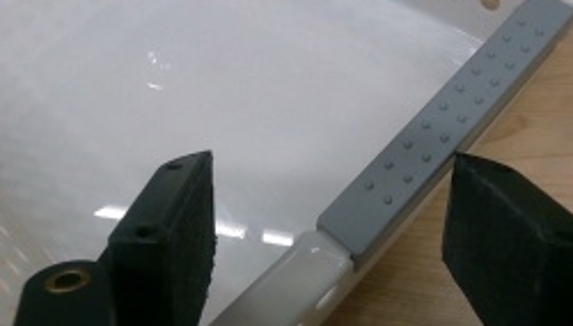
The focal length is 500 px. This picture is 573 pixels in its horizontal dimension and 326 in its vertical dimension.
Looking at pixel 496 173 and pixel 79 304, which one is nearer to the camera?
pixel 79 304

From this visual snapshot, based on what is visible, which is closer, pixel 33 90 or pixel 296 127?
pixel 296 127

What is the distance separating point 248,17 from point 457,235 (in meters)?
0.188

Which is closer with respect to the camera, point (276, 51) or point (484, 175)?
point (484, 175)

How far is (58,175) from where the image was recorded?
21.6 centimetres

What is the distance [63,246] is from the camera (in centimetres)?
19.7

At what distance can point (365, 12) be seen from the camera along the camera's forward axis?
0.240 metres

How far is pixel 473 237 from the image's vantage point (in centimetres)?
8.6

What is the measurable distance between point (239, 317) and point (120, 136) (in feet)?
0.526

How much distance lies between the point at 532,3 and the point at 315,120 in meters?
0.106

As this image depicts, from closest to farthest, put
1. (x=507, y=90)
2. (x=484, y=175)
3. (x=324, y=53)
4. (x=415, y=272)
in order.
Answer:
1. (x=484, y=175)
2. (x=507, y=90)
3. (x=415, y=272)
4. (x=324, y=53)

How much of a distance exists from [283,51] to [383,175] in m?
0.152

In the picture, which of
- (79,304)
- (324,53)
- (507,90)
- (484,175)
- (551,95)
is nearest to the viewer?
(79,304)

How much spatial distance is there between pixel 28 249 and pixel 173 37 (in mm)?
122

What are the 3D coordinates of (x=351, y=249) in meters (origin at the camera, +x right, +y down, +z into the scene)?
(0.011, 0.014, 0.081)

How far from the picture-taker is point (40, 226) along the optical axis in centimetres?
20.4

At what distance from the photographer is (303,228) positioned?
0.184 metres

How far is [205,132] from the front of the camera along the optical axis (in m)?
0.216

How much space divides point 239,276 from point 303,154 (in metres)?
0.055

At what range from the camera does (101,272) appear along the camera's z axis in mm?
67

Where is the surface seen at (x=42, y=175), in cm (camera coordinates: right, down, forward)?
(-10.8, 0.6, 21.8)

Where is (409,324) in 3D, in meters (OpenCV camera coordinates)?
(0.040, 0.053, 0.162)

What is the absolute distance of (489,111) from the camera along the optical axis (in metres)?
0.095
